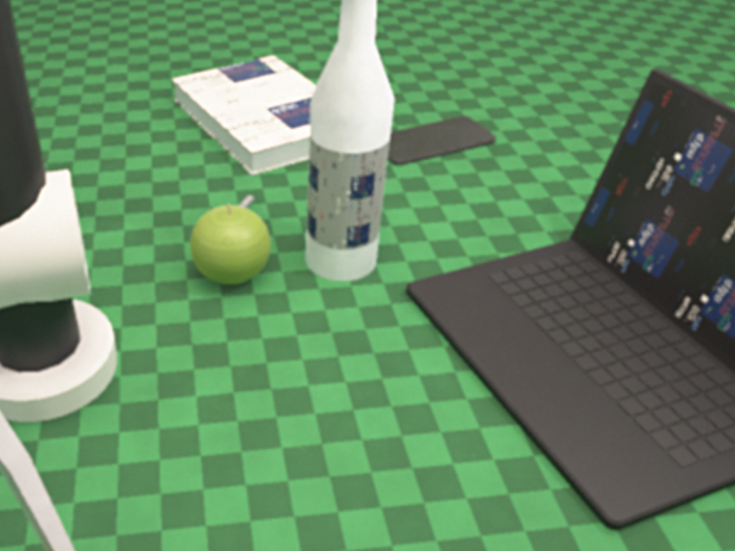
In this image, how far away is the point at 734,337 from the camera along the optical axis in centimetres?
73.1

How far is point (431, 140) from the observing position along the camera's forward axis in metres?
1.050

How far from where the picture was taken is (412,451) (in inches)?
25.28

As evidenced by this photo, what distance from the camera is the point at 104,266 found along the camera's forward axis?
80.3 centimetres

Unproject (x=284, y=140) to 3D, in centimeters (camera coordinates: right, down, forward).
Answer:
(-10.5, -17.0, 97.8)

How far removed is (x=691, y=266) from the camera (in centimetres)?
76.2

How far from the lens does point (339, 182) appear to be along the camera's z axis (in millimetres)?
742

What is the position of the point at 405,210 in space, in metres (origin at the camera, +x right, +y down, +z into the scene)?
(0.043, -0.076, 0.929)

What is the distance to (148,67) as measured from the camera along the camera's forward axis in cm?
121.0

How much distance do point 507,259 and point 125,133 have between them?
0.544m

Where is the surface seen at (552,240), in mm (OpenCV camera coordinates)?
(200, -38, 899)

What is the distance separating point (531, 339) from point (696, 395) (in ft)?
0.462

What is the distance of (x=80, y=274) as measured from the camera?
0.572m

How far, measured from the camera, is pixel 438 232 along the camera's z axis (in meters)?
0.897

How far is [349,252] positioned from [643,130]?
0.302 m
